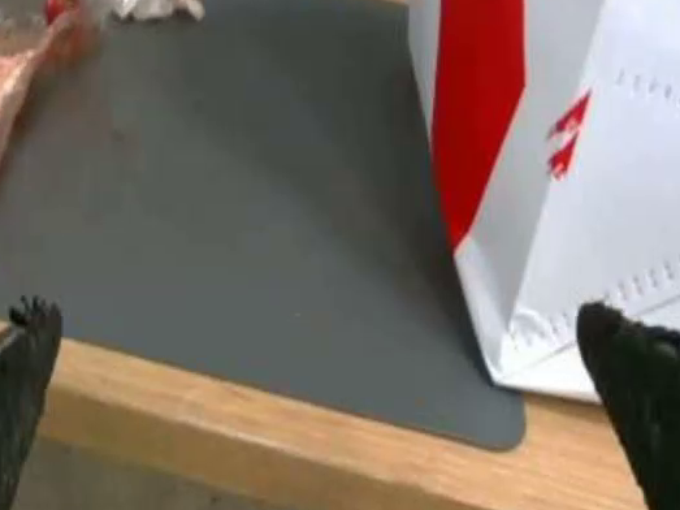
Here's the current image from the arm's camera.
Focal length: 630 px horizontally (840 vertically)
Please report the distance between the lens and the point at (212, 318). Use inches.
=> 10 inches.
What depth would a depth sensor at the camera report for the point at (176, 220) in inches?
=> 12 inches.
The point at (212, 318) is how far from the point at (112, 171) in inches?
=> 4 inches.
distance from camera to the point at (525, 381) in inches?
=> 10 inches.
